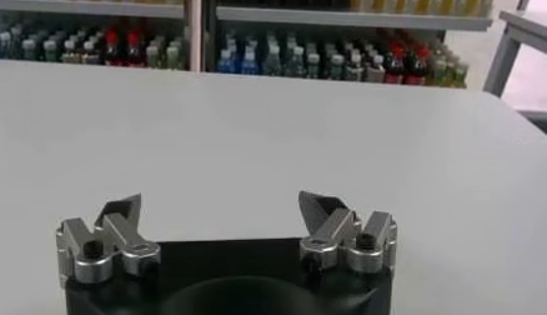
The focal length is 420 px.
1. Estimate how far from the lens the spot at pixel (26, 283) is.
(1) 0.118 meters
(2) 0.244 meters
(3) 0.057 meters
2
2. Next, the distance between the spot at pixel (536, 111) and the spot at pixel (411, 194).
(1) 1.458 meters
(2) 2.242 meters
2
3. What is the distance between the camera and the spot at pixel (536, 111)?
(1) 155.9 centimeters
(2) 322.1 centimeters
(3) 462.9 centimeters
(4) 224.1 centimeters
4
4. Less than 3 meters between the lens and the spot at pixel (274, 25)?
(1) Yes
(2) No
1
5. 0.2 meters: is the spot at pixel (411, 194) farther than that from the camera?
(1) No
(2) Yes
2
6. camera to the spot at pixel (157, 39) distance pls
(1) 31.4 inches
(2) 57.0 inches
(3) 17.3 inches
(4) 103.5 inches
2
